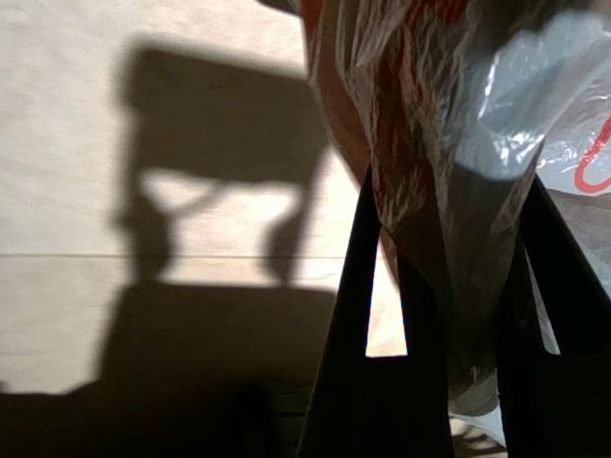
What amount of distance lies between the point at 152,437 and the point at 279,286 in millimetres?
204

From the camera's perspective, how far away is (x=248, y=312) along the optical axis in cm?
53.3

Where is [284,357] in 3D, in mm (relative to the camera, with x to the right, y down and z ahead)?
(-17, 114, 580)

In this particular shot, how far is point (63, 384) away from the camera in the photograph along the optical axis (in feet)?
1.765

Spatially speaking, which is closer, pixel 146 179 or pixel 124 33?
pixel 124 33

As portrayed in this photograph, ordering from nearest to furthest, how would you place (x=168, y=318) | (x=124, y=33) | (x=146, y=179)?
1. (x=124, y=33)
2. (x=146, y=179)
3. (x=168, y=318)

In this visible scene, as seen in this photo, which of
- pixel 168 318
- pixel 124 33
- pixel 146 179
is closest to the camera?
pixel 124 33

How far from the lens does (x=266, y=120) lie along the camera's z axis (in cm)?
41.9

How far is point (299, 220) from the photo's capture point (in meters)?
0.482

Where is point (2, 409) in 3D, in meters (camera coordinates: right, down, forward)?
(-0.235, 0.140, 0.542)

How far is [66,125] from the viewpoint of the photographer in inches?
15.39

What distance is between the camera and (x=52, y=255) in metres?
0.453

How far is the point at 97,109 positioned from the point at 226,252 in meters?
0.145

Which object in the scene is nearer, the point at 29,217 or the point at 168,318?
the point at 29,217

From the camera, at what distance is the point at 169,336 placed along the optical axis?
531mm

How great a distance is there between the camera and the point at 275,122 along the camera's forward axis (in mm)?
422

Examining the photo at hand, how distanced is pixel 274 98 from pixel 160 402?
0.307 metres

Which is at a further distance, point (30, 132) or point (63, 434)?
point (63, 434)

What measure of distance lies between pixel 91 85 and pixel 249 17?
0.098 meters

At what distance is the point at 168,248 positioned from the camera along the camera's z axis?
47.0 cm

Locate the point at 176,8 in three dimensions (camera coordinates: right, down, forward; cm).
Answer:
(-7.1, -12.4, 35.9)

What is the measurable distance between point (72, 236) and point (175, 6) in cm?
17.5

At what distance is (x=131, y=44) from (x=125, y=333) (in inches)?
9.50
